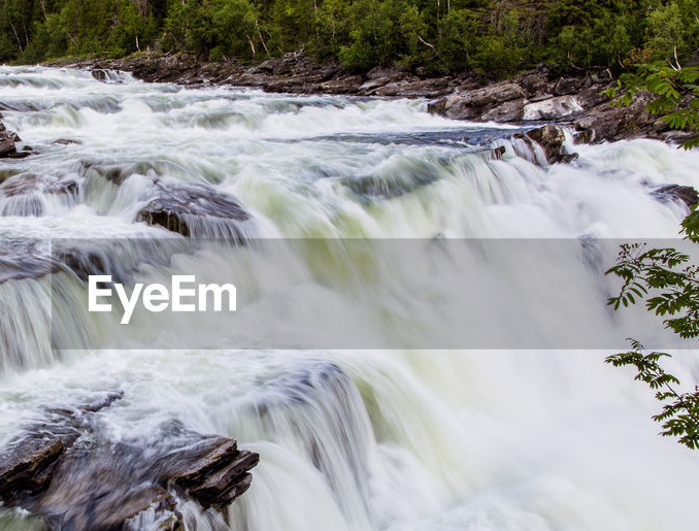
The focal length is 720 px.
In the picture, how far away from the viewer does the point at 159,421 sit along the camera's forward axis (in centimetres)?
874

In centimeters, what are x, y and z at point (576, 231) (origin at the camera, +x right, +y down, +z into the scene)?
(555, -82, 1909)

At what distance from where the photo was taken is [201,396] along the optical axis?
31.4 feet

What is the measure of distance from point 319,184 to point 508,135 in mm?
11289

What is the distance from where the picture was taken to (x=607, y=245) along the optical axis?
18393 millimetres

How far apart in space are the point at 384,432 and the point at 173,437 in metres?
3.10

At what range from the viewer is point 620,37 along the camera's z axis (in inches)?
1489

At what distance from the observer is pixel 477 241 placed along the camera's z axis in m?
17.6

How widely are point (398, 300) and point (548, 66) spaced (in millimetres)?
30316

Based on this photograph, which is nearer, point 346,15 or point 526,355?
point 526,355

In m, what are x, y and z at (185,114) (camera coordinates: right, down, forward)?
(-6.50, -5.89, 27.94)

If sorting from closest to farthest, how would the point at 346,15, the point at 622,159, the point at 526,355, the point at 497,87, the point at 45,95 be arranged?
1. the point at 526,355
2. the point at 622,159
3. the point at 45,95
4. the point at 497,87
5. the point at 346,15

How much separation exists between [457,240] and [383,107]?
17.6 metres

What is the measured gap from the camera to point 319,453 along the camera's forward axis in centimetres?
910

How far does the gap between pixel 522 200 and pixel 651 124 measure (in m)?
8.99

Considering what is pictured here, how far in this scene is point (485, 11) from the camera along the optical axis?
151ft

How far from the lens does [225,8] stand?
5580cm

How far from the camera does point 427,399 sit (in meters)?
11.3

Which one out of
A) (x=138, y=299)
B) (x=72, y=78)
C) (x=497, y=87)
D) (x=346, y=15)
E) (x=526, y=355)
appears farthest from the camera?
(x=346, y=15)

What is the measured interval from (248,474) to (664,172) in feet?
61.6

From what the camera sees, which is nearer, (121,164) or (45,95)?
(121,164)

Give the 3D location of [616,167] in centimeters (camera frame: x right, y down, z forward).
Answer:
(754, -280, 2233)

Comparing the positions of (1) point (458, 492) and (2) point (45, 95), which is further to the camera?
(2) point (45, 95)
